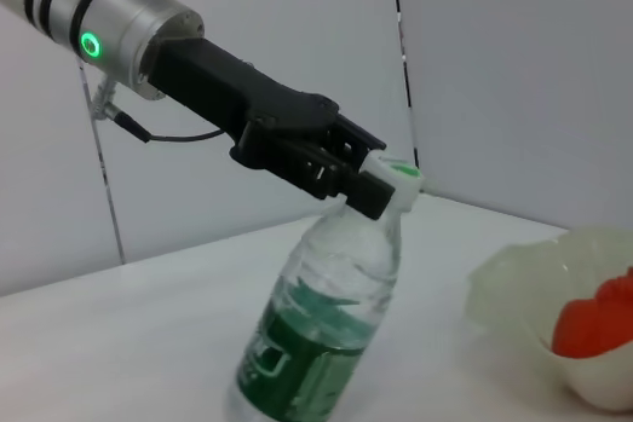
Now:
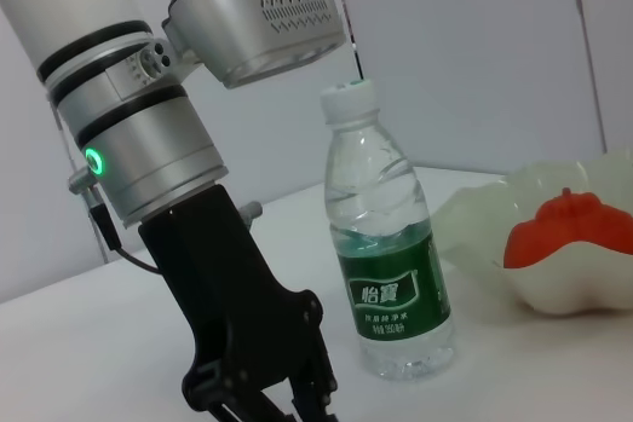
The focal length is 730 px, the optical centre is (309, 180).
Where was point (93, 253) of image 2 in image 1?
[111, 249]
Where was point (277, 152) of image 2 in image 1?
hidden
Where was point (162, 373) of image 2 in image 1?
[162, 407]
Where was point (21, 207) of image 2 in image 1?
[39, 197]
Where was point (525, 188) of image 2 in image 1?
[580, 252]
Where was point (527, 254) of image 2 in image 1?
[583, 342]
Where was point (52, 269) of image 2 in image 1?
[64, 264]
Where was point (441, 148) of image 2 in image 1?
[483, 186]
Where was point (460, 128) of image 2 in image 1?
[507, 169]
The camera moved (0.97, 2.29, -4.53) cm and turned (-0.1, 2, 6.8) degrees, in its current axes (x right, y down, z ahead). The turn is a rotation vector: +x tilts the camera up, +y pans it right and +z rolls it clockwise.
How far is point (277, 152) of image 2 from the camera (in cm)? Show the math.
Match in image 1: hidden, so can't triangulate
Depth ≈ 97.7 cm
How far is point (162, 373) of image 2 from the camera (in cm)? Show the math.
Match in image 1: (162, 407)
Lens distortion: small
Without the rotation = (162, 407) rotated by (0.1, -2, -6.8) degrees = (164, 425)
Parallax in y = 425 - 373 = 52 px
Pixels from centre = 425 - 180 = 245 px
Depth = (focal length * move down - pixels from centre * move ahead) / parallax = (730 * 2.29 - 245 * (-4.53)) / 52 = (1671.7 - (-1109.85)) / 52 = 2781.55 / 52 = 53.5 cm
